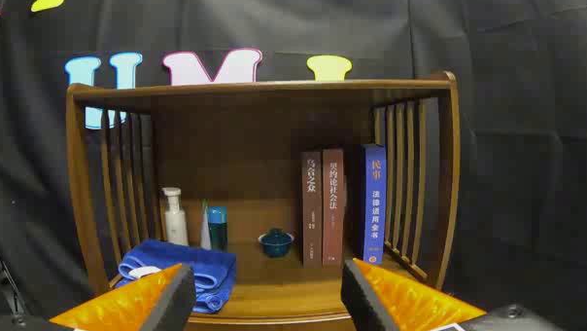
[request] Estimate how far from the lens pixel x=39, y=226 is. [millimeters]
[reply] It's 1003 mm away.
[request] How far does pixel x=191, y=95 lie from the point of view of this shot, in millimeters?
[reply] Around 402 mm.
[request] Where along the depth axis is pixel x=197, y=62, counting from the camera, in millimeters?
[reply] I'd say 1021 mm.
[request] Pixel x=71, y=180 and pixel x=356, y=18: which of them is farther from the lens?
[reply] Looks like pixel x=356, y=18.
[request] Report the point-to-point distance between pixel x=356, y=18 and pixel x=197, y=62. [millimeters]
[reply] They're about 633 mm apart.
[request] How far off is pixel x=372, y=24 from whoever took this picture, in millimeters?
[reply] 1097 mm.
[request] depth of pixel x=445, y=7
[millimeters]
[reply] About 985 mm from the camera.
